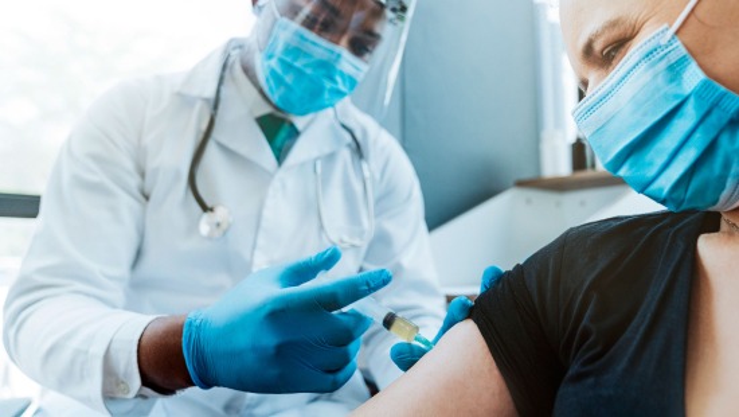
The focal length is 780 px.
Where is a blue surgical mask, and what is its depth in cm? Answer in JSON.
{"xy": [305, 70], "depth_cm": 105.0}
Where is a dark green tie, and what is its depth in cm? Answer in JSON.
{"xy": [278, 133], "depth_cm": 112.4}
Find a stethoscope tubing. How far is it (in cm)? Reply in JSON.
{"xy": [223, 213], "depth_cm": 101.0}
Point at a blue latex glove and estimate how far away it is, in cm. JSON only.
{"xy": [280, 331], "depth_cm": 80.8}
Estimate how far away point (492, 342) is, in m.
0.755
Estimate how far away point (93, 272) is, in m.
0.934
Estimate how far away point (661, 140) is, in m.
0.691
